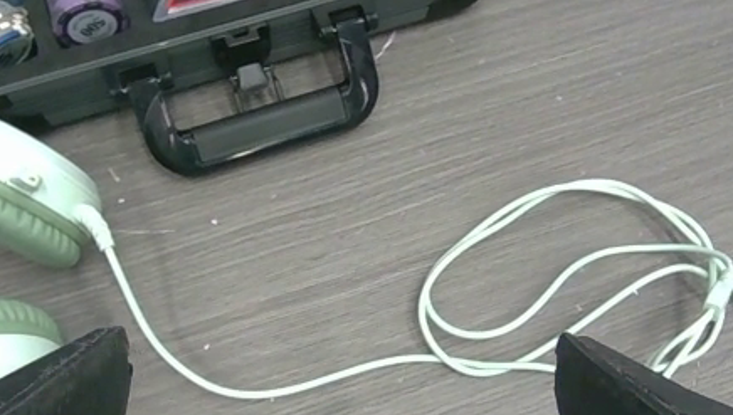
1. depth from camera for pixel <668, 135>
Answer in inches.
17.9
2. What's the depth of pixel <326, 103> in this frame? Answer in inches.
16.7
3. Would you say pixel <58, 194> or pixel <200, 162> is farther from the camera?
pixel <200, 162>
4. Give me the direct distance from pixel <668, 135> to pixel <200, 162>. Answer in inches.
11.1
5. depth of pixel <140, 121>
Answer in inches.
15.9
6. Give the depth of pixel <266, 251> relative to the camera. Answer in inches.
16.1
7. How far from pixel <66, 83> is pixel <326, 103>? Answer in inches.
5.6
